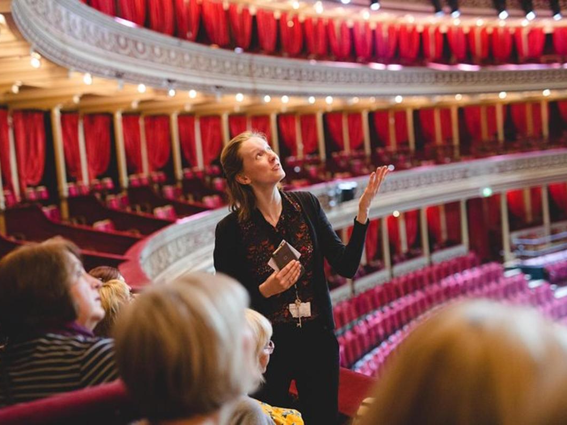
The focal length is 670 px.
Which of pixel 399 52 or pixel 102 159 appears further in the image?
pixel 399 52

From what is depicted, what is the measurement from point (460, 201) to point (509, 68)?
430 centimetres

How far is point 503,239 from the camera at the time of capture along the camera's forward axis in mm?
19522

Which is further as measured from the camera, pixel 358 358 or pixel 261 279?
pixel 358 358

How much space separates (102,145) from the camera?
12.6 meters

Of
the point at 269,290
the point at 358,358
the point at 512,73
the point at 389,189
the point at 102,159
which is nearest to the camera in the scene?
the point at 269,290

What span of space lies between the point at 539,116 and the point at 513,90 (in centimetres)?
320

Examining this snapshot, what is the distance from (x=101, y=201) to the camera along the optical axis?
33.0 ft

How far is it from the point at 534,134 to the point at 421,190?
7.48 meters

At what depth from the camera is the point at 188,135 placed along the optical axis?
15022mm

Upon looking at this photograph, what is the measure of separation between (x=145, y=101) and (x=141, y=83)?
319 cm

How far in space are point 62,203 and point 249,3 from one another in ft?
28.3

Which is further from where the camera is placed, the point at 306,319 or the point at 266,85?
the point at 266,85

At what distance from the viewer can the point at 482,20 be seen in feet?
68.3

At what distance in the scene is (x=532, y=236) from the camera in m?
19.9

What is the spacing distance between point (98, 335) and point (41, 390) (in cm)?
61

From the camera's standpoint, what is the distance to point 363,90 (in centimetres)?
1638

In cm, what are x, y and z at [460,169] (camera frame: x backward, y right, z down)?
(-1790, 471, -114)

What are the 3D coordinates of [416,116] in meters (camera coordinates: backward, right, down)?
(-21.24, 4.19, -3.04)

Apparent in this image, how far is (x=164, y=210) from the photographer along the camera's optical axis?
33.7ft

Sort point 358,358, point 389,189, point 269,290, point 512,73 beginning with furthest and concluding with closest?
point 512,73, point 389,189, point 358,358, point 269,290

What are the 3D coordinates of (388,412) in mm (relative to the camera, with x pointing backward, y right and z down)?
(-895, 139, 266)

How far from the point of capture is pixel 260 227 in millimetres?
2396
